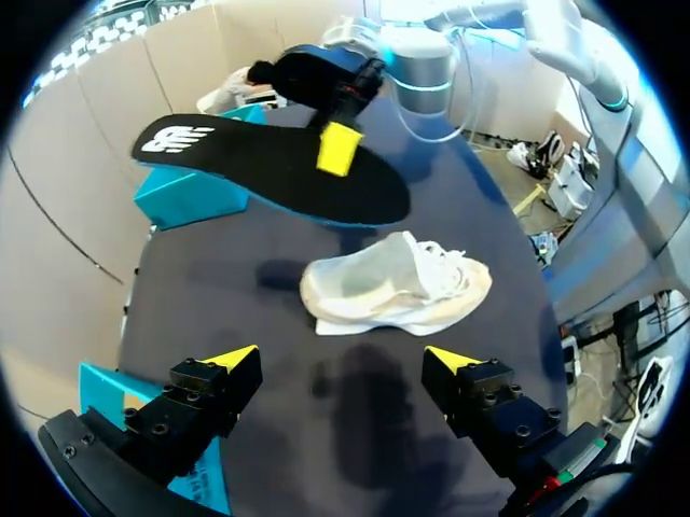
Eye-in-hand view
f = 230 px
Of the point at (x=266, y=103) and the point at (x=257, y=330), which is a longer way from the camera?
I'd go with the point at (x=266, y=103).
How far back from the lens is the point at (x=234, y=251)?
It's about 43.3cm away.
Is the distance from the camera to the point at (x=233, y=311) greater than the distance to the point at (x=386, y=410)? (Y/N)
Y
